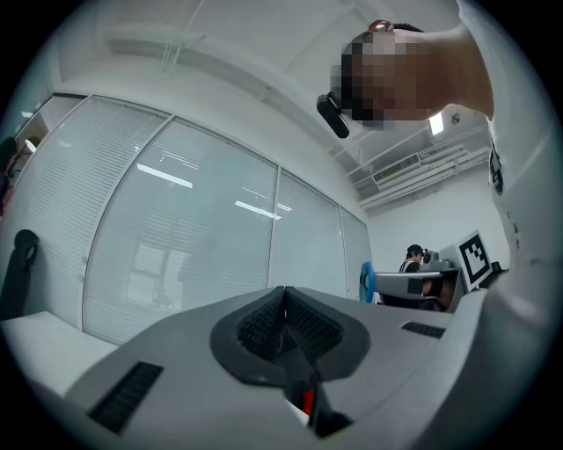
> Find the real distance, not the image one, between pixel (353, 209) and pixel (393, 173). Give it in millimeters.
Straight line: 892mm.
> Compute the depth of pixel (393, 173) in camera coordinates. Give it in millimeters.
It's roughly 1667mm from the lens.
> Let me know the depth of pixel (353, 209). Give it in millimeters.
Somewhere near 2065mm.
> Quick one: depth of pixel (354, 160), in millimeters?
Around 2114mm.
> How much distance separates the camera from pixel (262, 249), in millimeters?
The depth is 882mm.
